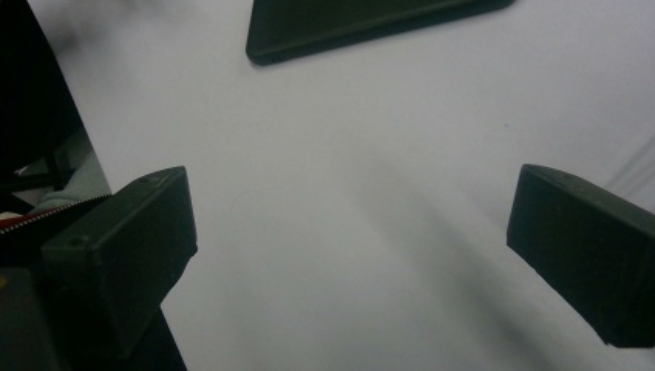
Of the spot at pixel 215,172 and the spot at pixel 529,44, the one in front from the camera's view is the spot at pixel 529,44.
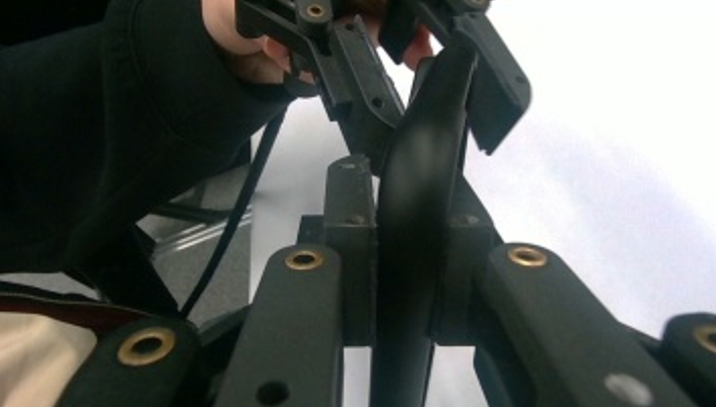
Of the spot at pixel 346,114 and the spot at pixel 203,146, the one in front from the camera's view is the spot at pixel 346,114.
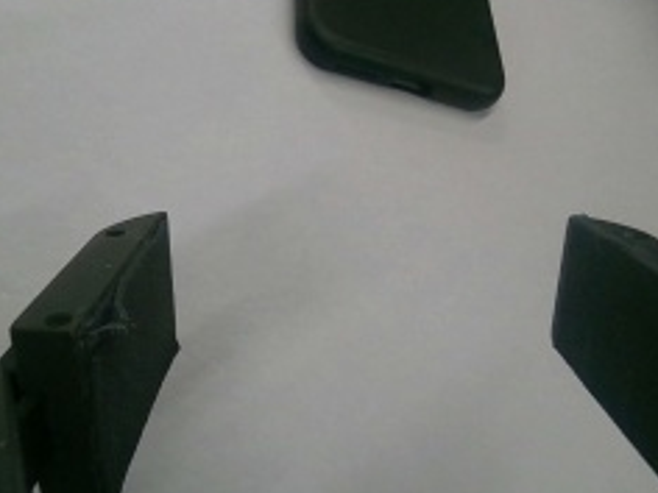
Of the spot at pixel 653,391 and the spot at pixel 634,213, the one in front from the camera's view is the spot at pixel 653,391.
